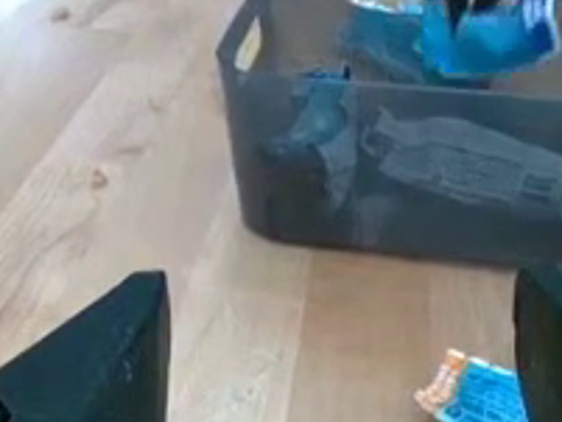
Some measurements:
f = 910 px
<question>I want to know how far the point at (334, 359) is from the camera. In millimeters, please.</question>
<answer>338</answer>
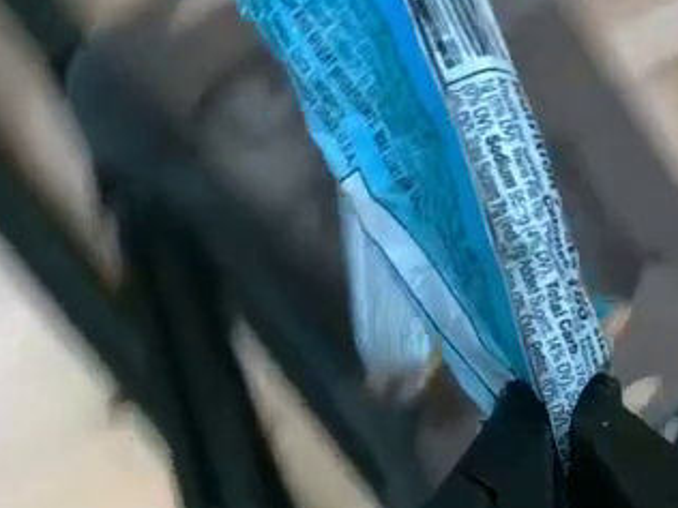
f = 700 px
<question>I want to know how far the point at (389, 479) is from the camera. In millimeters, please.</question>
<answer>329</answer>
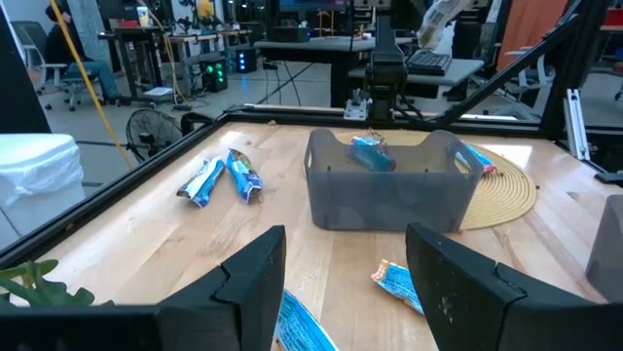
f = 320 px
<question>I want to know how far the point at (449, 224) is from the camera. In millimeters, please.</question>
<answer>361</answer>
